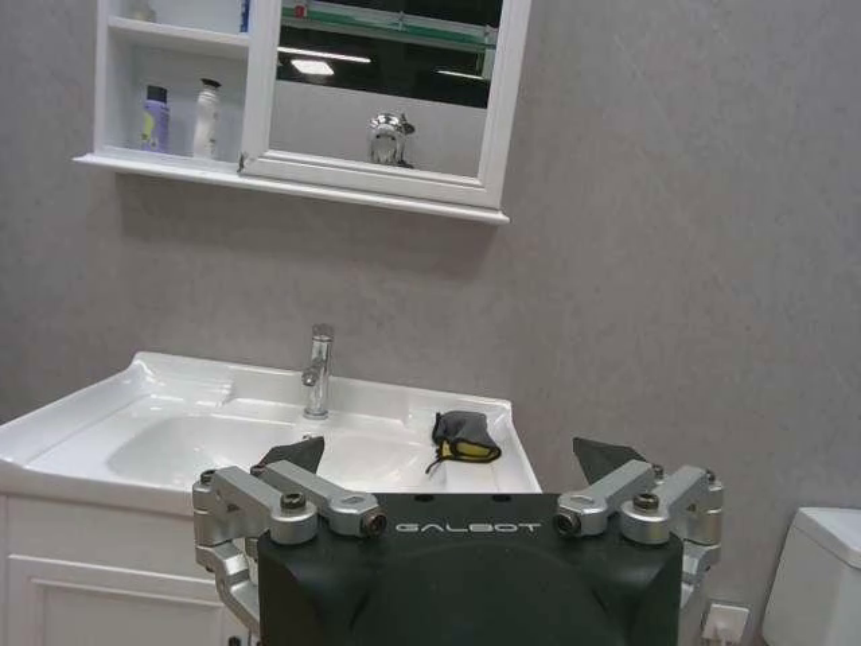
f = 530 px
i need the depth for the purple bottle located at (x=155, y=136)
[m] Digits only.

0.923

